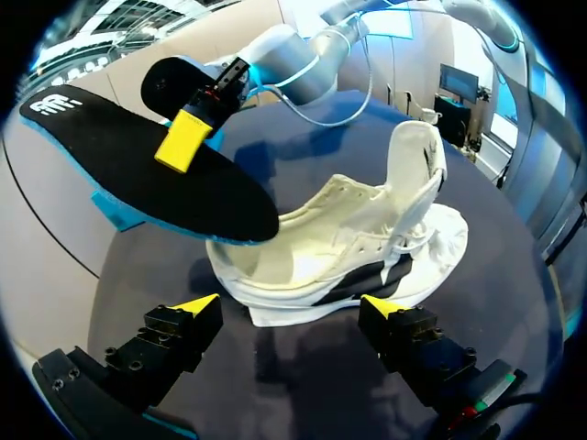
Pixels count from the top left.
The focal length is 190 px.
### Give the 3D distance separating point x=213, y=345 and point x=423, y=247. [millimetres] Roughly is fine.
252

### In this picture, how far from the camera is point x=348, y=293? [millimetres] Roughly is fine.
147

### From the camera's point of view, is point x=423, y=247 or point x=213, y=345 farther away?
point x=213, y=345

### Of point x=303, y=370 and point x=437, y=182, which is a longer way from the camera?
point x=303, y=370

